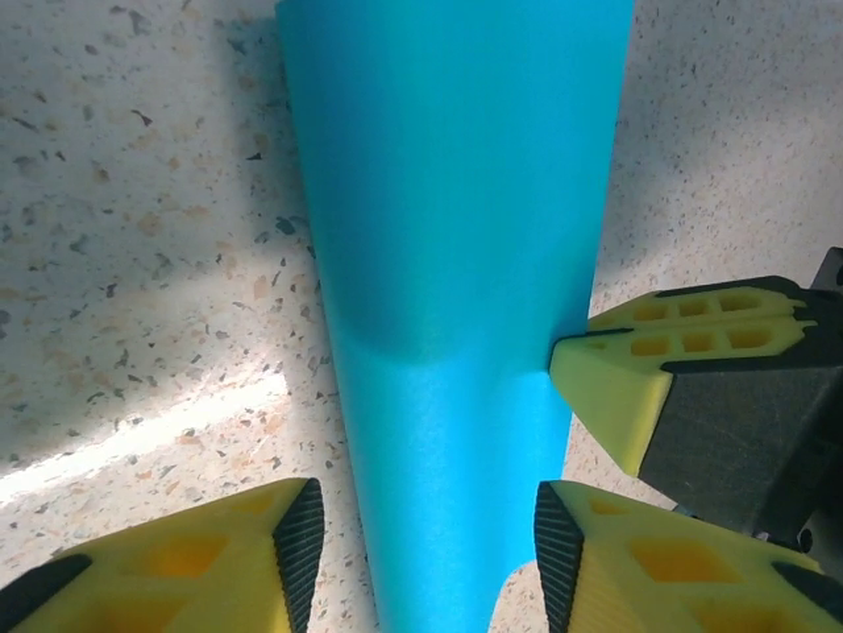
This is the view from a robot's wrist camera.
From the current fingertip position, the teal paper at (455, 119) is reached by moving zero centimetres to the right, six centimetres up and four centimetres forward.
